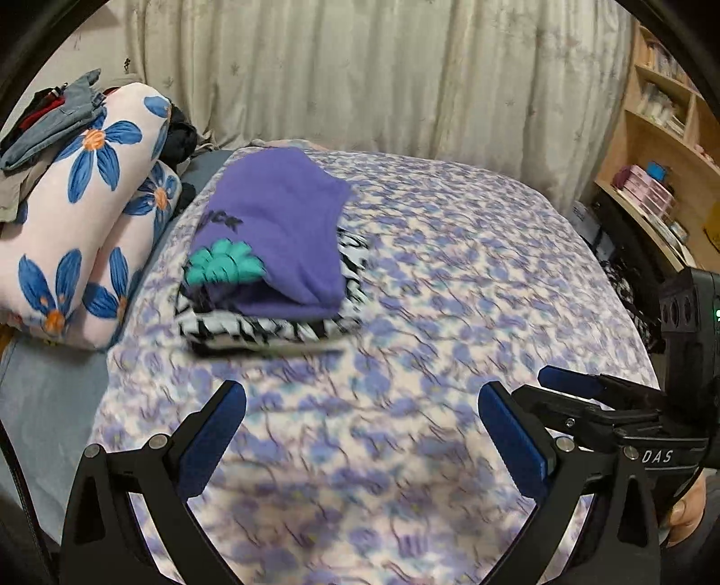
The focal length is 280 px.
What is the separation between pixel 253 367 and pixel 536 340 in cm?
59.0

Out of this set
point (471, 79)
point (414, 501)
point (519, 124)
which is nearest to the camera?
point (414, 501)

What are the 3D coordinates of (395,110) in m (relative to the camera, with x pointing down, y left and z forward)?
(-0.866, -0.167, 1.009)

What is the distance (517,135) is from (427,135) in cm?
48.0

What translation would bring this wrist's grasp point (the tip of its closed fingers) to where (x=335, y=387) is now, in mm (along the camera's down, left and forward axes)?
(98, 37, 307)

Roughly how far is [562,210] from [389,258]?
46.92 inches

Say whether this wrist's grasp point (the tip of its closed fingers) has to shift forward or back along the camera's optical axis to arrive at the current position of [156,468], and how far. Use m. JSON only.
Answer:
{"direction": "back", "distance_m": 0.077}

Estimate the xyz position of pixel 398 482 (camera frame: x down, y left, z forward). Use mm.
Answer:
(254, -58, 337)

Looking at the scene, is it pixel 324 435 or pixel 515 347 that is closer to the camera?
pixel 324 435

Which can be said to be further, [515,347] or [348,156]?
[348,156]

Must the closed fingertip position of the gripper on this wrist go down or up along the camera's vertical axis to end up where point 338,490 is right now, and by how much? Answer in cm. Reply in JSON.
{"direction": "down", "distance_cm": 22.3}

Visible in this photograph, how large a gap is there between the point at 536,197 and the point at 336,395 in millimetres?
1226

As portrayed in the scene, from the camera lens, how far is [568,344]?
1.749 ft

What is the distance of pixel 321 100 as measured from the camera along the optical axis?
38.16 inches

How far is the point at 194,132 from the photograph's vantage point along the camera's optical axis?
730 millimetres

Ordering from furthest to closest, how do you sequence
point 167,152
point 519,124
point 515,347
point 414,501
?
point 519,124 > point 167,152 > point 515,347 > point 414,501

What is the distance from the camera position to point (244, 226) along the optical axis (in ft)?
1.065

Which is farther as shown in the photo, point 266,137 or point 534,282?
point 266,137

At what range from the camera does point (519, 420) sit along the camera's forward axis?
8.2 centimetres

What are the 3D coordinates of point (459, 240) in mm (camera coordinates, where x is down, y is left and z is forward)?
(-177, -274, 706)

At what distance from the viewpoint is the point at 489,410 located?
0.102m

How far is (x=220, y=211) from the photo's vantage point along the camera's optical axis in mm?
328

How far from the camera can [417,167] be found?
101.8 cm

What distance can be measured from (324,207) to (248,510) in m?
0.473

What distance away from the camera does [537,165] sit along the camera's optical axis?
3.507 ft

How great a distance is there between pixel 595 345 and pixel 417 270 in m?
0.540

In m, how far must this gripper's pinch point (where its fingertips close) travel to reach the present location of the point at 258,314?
0.271
